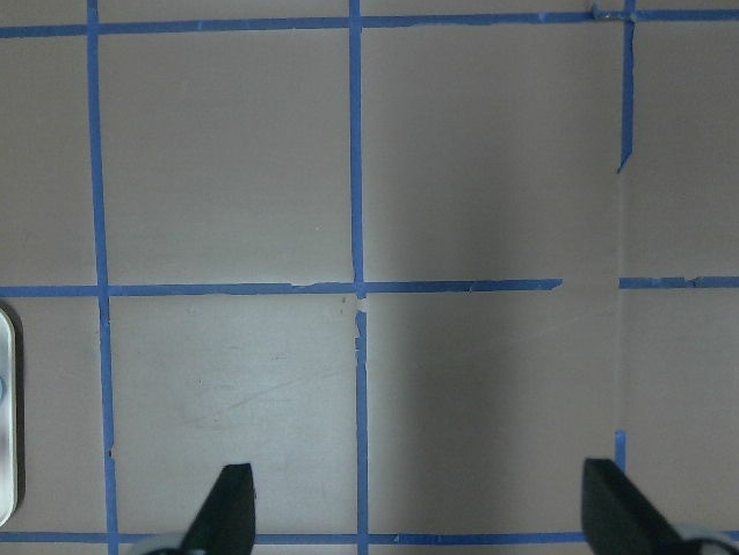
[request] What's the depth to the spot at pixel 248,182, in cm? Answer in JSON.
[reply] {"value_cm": 49.5}
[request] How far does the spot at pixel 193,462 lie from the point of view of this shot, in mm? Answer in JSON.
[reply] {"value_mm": 511}
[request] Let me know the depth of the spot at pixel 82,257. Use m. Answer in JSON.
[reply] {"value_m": 0.503}
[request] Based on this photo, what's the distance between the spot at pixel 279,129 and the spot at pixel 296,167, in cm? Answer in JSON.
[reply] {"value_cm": 3.8}
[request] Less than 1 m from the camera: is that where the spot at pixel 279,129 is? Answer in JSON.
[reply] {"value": true}
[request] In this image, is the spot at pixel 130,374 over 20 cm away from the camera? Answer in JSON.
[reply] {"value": true}
